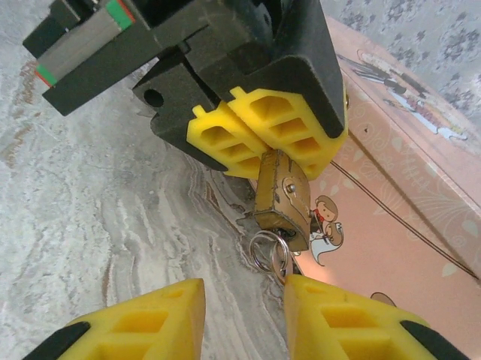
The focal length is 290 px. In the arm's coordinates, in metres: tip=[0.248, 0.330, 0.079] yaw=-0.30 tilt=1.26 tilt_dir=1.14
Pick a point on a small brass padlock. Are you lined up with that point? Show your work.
Small brass padlock: at (282, 196)
Going straight down, the gripper lands at: (196, 347)
Gap right in the image: about 0.005 m
Gap up in the image: about 0.022 m
Image right, in the arm's axes = (cos(yaw), sin(yaw)) = (cos(-0.30), sin(-0.30)) = (0.955, -0.296)
Image up, in the arm's axes = (-sin(yaw), cos(yaw)) = (0.296, 0.955)
Move = gap right * image right + gap up * image up = 0.005 * (0.955, -0.296) + 0.022 * (0.296, 0.955) = (0.011, 0.020) m
Goal = tip + move = (0.248, 0.330) + (0.011, 0.020) = (0.259, 0.350) m
Distance to move = sqrt(0.011^2 + 0.020^2) = 0.023 m
Lined up (within 0.02 m)? 0.023 >= 0.02, so no
